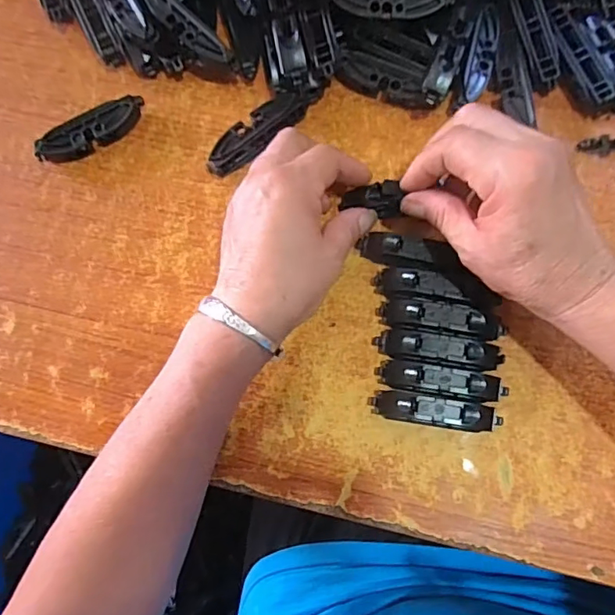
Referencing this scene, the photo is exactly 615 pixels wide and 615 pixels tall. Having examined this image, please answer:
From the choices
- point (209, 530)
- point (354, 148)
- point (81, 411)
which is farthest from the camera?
point (209, 530)

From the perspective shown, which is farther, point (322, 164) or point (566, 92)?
point (566, 92)

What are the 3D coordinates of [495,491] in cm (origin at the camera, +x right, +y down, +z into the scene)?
(12.1, 11.9, 31.7)

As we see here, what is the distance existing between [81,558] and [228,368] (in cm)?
12.2

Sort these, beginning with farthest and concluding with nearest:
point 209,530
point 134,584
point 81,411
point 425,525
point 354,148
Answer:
point 209,530
point 354,148
point 81,411
point 425,525
point 134,584

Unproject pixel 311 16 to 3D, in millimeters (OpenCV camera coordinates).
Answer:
(3, -187, 375)

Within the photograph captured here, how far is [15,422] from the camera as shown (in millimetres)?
352

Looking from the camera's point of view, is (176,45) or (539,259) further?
(176,45)

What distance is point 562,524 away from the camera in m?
0.31

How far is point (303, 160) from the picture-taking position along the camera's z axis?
1.015ft

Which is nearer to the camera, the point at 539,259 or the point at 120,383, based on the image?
the point at 539,259

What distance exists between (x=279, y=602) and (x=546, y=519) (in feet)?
0.67

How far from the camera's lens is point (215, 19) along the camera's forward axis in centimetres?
41.9

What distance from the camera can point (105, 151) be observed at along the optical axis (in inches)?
15.94

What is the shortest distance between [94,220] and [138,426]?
17.6 centimetres

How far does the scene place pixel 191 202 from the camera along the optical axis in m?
0.39

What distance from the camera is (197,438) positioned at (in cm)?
28.2

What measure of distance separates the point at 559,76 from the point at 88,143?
32.7 cm

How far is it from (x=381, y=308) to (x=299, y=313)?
7.7cm

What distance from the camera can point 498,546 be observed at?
308 millimetres

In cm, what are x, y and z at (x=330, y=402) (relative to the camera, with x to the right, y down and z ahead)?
(1.6, 6.6, 34.1)

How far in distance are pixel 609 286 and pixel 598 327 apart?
0.02 m

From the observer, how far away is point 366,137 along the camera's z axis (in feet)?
1.27
